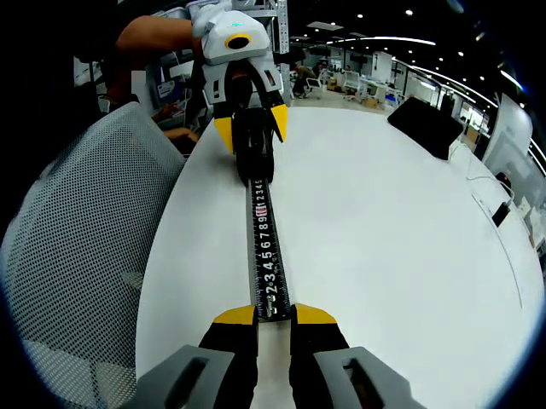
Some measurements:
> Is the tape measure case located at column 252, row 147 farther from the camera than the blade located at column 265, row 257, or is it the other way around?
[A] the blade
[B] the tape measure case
[B]
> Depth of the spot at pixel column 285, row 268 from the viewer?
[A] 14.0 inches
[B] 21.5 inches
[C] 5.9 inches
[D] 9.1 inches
[C]
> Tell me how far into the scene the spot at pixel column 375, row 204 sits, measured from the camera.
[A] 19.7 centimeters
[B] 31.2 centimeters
[A]
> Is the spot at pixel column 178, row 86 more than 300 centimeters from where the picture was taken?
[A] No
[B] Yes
[A]
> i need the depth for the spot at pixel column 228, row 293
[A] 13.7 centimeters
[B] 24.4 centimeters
[A]
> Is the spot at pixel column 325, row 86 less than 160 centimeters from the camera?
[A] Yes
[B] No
[B]
